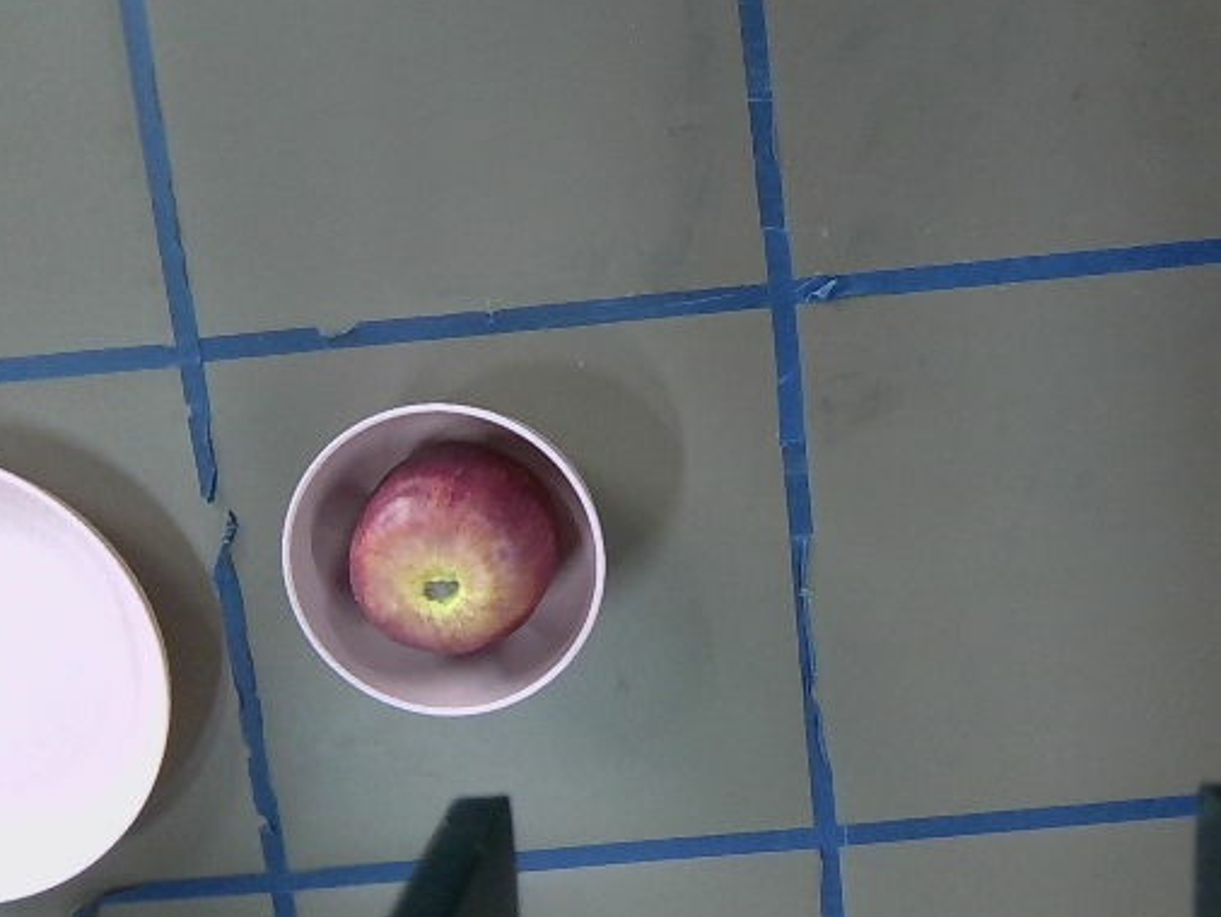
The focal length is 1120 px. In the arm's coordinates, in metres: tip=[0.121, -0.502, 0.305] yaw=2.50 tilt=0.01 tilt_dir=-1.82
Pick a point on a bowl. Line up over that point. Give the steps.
Bowl: at (505, 674)
Where the gripper would land: (803, 484)
Gap right in the picture ≈ -0.119 m
Gap up in the picture ≈ -0.069 m
Picture right, in the arm's axes = (cos(yaw), sin(yaw)) = (cos(2.50), sin(2.50)) = (-0.801, 0.598)
Picture up, in the arm's axes = (-sin(yaw), cos(yaw)) = (-0.598, -0.801)
Move = gap right · picture right + gap up · picture up = -0.119 · (-0.801, 0.598) + (-0.069) · (-0.598, -0.801) = (0.137, -0.016) m
Goal = tip + move = (0.121, -0.502) + (0.137, -0.016) = (0.258, -0.518) m
Distance to move = √(0.137² + (-0.016)²) = 0.138 m
Already lined up (within 0.02 m)? 0.138 ≥ 0.02, so no
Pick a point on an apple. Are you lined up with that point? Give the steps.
Apple: at (457, 553)
Where the gripper would land: (803, 484)
Gap right in the picture ≈ -0.125 m
Gap up in the picture ≈ -0.012 m
Picture right, in the arm's axes = (cos(yaw), sin(yaw)) = (cos(2.50), sin(2.50)) = (-0.801, 0.598)
Picture up, in the arm's axes = (-sin(yaw), cos(yaw)) = (-0.598, -0.801)
Move = gap right · picture right + gap up · picture up = -0.125 · (-0.801, 0.598) + (-0.012) · (-0.598, -0.801) = (0.107, -0.065) m
Goal = tip + move = (0.121, -0.502) + (0.107, -0.065) = (0.228, -0.567) m
Distance to move = √(0.107² + (-0.065)²) = 0.125 m
Lined up (within 0.02 m)? 0.125 ≥ 0.02, so no
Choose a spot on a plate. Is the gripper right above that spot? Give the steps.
Plate: at (76, 652)
Where the gripper would land: (803, 484)
Gap right in the picture ≈ -0.310 m
Gap up in the picture ≈ -0.067 m
Picture right, in the arm's axes = (cos(yaw), sin(yaw)) = (cos(2.50), sin(2.50)) = (-0.801, 0.598)
Picture up, in the arm's axes = (-sin(yaw), cos(yaw)) = (-0.598, -0.801)
Move = gap right · picture right + gap up · picture up = -0.310 · (-0.801, 0.598) + (-0.067) · (-0.598, -0.801) = (0.288, -0.132) m
Goal = tip + move = (0.121, -0.502) + (0.288, -0.132) = (0.409, -0.634) m
Distance to move = √(0.288² + (-0.132)²) = 0.317 m
Lined up (within 0.02 m)? 0.317 ≥ 0.02, so no
